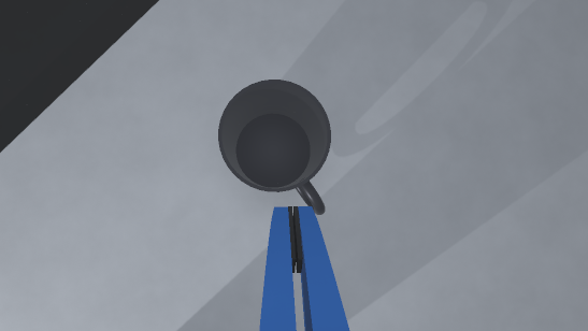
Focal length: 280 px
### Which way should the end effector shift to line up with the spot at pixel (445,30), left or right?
Right.

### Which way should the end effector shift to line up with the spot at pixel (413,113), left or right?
Right.

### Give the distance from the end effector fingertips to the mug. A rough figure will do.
183 millimeters.

